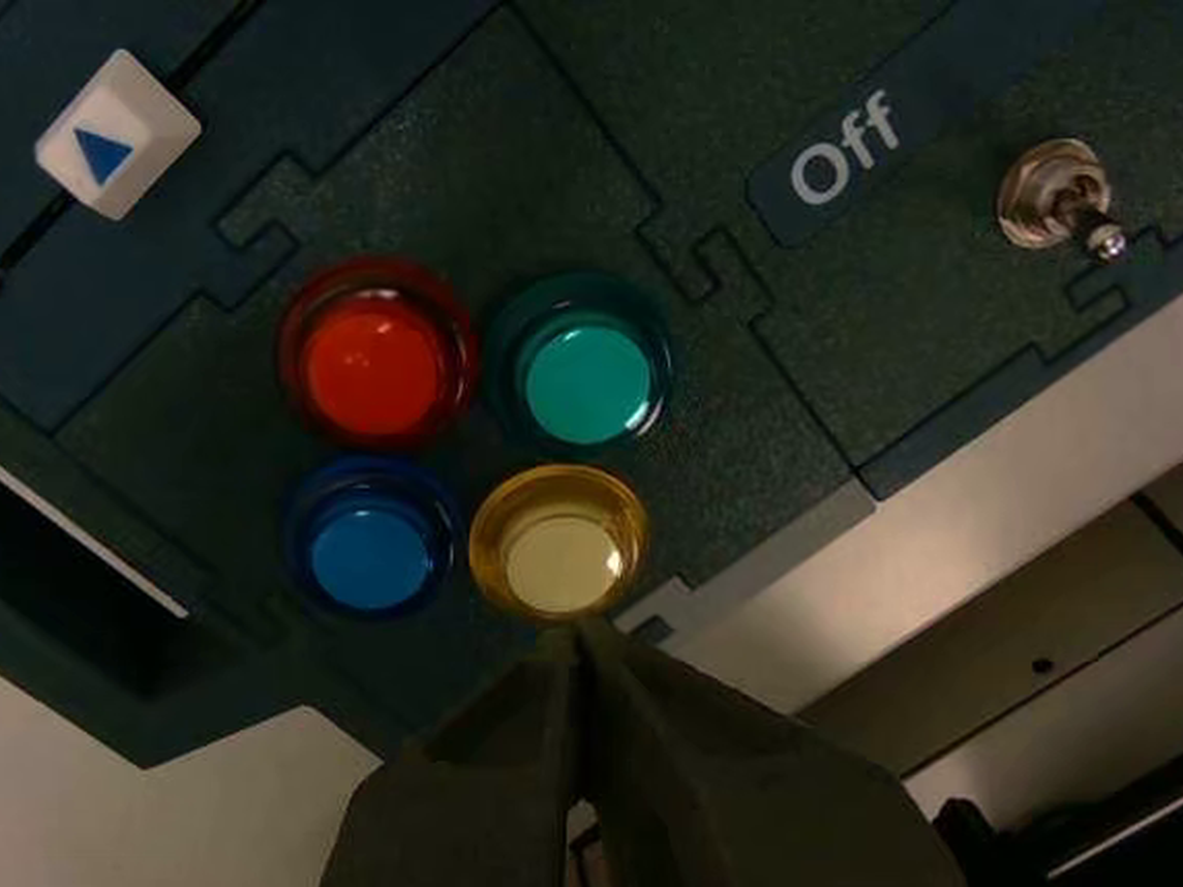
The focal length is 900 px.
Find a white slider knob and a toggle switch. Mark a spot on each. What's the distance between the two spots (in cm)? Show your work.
White slider knob: at (114, 135), depth ≈ 11.5 cm
Toggle switch: at (1062, 197), depth ≈ 13.8 cm
Gap in the image plane ≈ 13.7 cm
Depth gap = 13.8 − 11.5 = 2.3 cm
Straight-line distance = √(gap in the image plane² + depth gap²) = √(13.7² + 2.3²) = 13.9 cm
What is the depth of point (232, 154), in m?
0.131
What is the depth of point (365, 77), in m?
0.128
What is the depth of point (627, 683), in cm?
10.8
